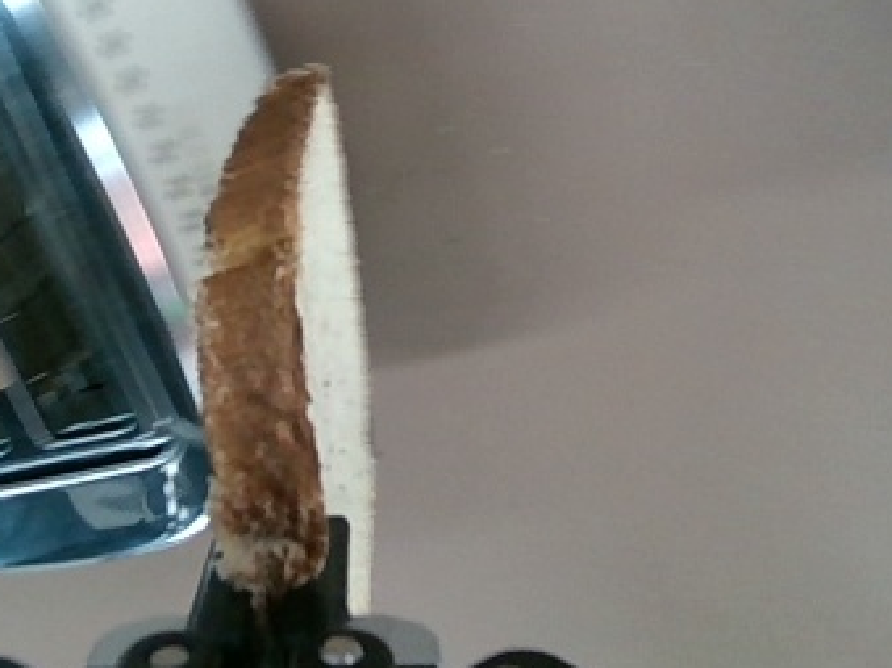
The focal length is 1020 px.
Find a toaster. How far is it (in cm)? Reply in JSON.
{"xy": [27, 35], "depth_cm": 30.2}
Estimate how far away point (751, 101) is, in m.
0.45
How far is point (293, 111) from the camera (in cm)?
16.4
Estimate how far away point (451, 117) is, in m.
0.48
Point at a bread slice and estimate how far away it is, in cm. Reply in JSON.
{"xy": [282, 351], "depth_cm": 13.0}
